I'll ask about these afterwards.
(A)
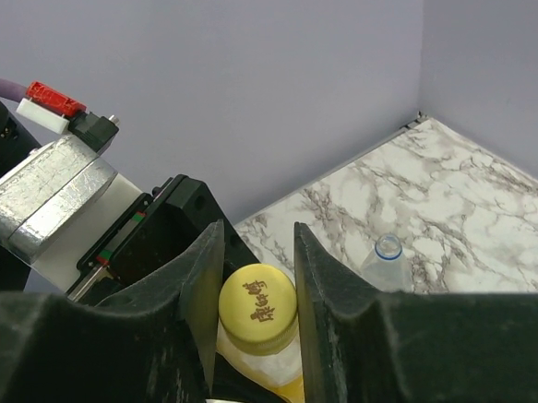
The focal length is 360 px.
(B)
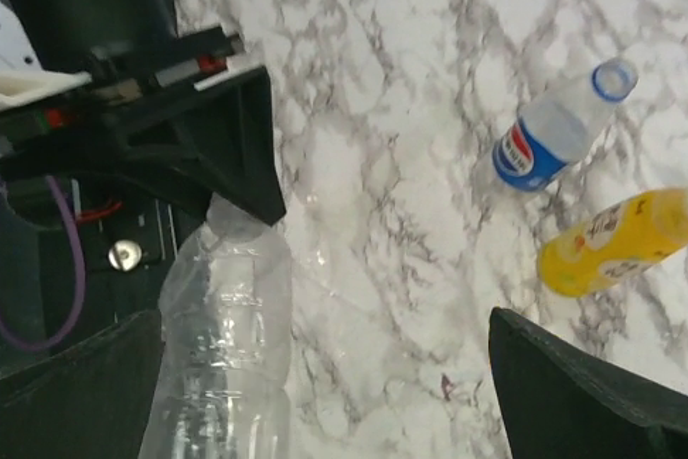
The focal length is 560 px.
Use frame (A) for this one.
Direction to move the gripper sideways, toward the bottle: right.
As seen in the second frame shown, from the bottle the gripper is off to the left.
